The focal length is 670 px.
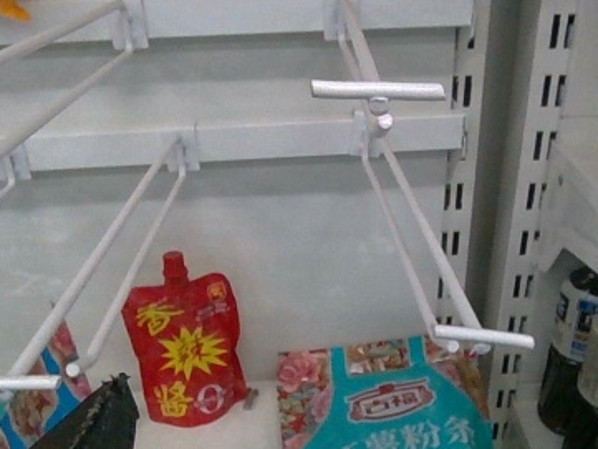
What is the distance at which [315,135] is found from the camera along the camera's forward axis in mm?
534

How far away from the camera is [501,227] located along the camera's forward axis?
63.5cm

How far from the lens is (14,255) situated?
1.963 ft

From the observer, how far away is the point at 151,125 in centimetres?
53.8

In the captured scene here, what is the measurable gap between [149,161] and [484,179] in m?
0.30

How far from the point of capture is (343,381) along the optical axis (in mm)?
621

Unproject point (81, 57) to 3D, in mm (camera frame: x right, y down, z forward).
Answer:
(-161, -125, 517)

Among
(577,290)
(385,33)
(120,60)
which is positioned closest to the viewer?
(120,60)

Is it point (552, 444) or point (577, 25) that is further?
point (552, 444)

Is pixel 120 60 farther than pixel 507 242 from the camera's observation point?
No

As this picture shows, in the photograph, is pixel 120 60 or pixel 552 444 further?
pixel 552 444

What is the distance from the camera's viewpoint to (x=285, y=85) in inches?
21.11

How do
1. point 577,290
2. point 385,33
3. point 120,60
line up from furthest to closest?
point 577,290
point 385,33
point 120,60

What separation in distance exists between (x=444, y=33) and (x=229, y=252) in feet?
0.86

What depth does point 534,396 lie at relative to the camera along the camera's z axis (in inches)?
27.19

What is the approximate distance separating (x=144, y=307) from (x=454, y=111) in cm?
30.5

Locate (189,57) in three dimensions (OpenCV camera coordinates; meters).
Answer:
(-0.082, -0.127, 0.520)

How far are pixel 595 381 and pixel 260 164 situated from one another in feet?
1.12

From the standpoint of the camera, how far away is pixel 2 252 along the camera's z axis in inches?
23.47

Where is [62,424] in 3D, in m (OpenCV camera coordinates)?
(-0.031, 0.026, 0.088)

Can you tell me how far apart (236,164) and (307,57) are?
0.11 m

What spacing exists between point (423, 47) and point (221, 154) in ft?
0.60

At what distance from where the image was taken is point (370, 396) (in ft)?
1.94
